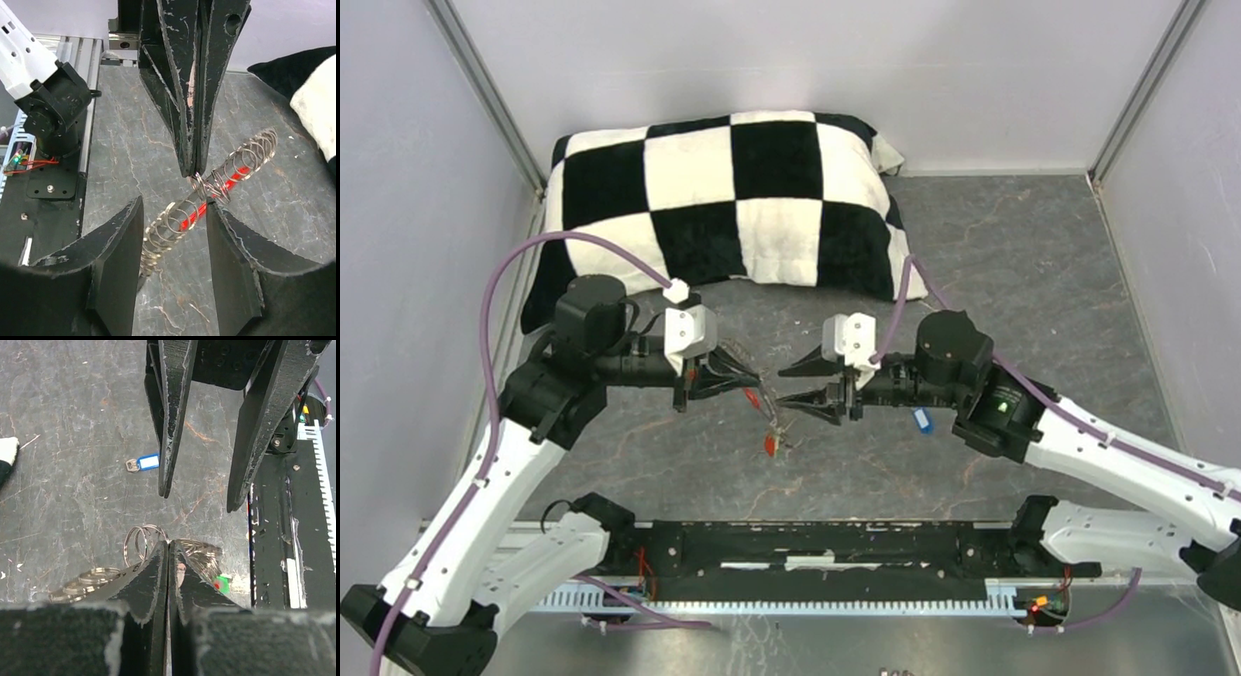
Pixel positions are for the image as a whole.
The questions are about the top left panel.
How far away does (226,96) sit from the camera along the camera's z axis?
632 mm

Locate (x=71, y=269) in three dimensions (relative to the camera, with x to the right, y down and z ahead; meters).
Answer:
(-0.020, 0.022, 0.065)

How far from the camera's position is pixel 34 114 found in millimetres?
385

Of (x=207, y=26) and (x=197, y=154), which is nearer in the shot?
(x=207, y=26)

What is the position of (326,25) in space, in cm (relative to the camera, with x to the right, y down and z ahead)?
(36.4, -32.6, 67.7)

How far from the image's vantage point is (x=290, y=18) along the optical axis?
66.0 cm

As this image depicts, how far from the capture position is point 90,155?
0.511m

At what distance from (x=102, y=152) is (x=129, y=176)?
6.4 cm

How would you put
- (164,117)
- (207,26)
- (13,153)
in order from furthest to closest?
(13,153) > (164,117) > (207,26)

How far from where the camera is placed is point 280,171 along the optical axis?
21.13 inches

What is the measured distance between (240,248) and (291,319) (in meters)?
0.036

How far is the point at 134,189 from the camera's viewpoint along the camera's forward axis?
48.3cm

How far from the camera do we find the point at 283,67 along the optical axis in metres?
0.581

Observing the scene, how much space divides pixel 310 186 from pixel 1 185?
0.506 metres

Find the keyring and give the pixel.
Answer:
(236, 164)

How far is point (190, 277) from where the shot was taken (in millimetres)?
414

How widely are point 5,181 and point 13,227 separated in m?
0.080

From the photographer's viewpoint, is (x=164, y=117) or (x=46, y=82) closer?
(x=164, y=117)
